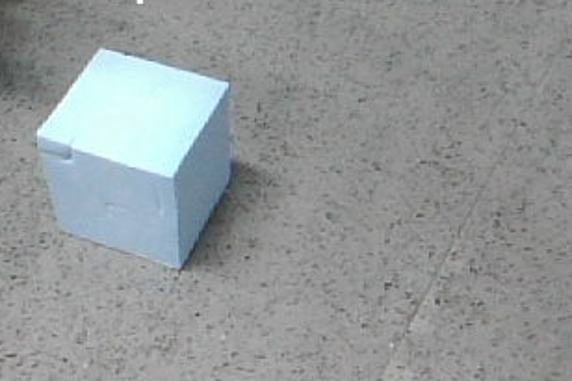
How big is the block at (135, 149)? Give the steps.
Physical size ≈ 8.1 cm
Edge pixels: (104, 244), (163, 66)
Apparent size = √((163 − 104)² + (244 − 66)²) = 188 px
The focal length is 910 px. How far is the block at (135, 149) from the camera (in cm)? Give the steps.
Depth = focal length × physical size ÷ apparent size = 910 × 8.1 ÷ 188 = 39.2 cm
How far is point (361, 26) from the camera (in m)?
0.500
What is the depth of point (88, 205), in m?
0.391
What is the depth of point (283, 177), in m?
0.435
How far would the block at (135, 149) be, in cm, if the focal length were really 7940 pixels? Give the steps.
Depth = focal length × physical size ÷ apparent size = 7940 × 8.1 ÷ 188 = 342.1 cm
